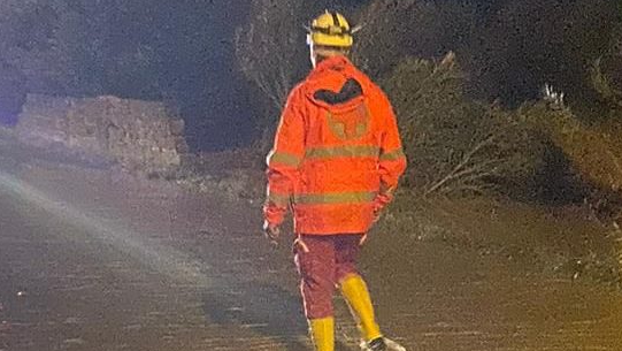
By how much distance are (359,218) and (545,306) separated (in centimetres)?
257

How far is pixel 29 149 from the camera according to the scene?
75.8 ft

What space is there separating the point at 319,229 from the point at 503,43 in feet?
32.2

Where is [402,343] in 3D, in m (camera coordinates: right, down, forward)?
(0.56, 1.02, 7.16)

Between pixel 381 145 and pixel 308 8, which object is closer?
pixel 381 145

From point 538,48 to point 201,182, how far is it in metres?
4.73

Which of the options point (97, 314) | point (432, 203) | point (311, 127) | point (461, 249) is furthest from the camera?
point (432, 203)

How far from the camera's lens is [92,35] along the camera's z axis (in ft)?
76.4

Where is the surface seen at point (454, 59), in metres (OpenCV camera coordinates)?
(1.62, -1.31, 13.54)

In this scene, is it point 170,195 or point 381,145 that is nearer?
point 381,145

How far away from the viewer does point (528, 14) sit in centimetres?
1563

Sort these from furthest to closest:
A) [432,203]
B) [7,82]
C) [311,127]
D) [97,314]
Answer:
[7,82] > [432,203] > [97,314] > [311,127]

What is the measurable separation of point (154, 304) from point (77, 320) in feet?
2.26

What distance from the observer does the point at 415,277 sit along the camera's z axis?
30.5 feet

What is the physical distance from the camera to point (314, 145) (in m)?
5.99

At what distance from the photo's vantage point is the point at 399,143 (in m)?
6.18

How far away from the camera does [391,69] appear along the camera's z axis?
14283 millimetres

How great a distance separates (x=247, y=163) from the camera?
18.2 metres

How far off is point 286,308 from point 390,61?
22.9 feet

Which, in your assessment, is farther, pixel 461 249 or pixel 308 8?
pixel 308 8

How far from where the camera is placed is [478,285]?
353 inches

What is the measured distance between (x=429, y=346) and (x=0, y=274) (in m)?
3.99

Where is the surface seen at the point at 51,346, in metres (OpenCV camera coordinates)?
(-1.58, 1.04, 7.07)
